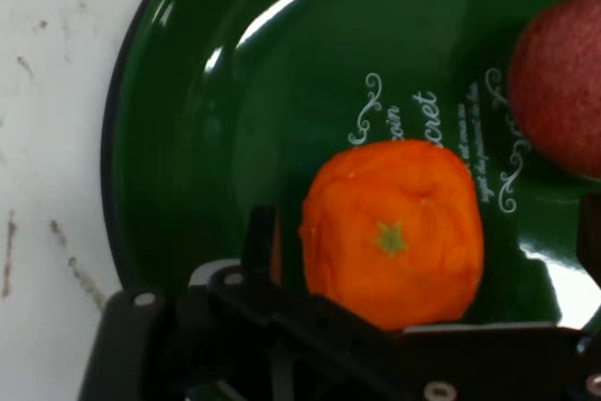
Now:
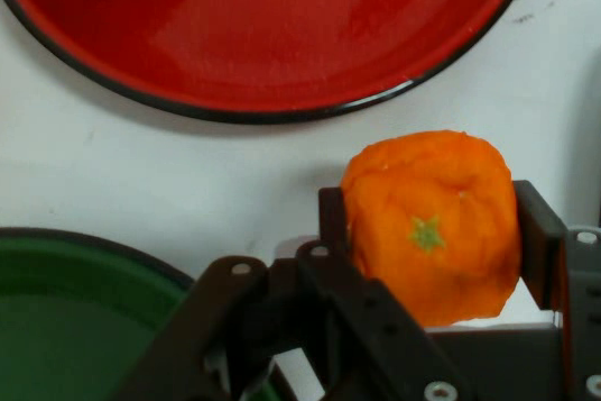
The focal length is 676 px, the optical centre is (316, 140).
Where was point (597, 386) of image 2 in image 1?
on the gripper
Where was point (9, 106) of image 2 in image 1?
out of view
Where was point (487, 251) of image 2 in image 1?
moved
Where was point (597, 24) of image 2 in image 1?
out of view
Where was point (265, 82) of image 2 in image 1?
out of view
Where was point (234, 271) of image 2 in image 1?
on the gripper
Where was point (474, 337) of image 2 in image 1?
on the gripper
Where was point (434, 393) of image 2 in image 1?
on the gripper
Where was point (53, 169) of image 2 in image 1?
out of view
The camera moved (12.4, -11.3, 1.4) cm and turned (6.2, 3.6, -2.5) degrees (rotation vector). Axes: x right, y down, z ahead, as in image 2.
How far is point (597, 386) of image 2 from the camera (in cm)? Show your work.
In image 1: it moves with the camera, so can't triangulate
Depth by eye ≈ 9.4 cm
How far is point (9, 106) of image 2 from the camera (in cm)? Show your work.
In image 1: out of view, so can't triangulate
Depth by eye ≈ 27.7 cm
